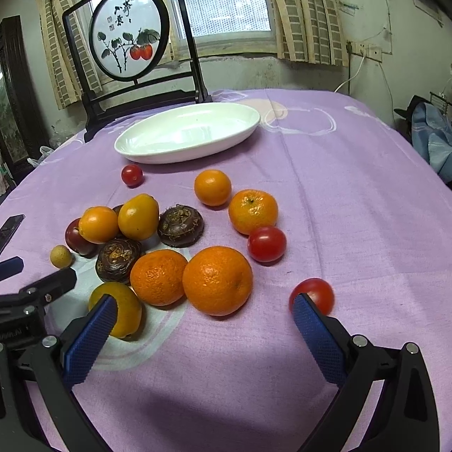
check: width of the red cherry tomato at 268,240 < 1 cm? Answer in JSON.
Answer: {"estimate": false}
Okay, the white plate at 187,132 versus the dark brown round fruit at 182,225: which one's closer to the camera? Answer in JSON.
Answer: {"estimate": "dark brown round fruit"}
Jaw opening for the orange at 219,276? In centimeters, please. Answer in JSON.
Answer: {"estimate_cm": 4.4}
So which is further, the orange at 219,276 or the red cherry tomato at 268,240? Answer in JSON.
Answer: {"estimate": "red cherry tomato"}
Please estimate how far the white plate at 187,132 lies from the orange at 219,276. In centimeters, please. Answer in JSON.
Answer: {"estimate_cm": 33.6}
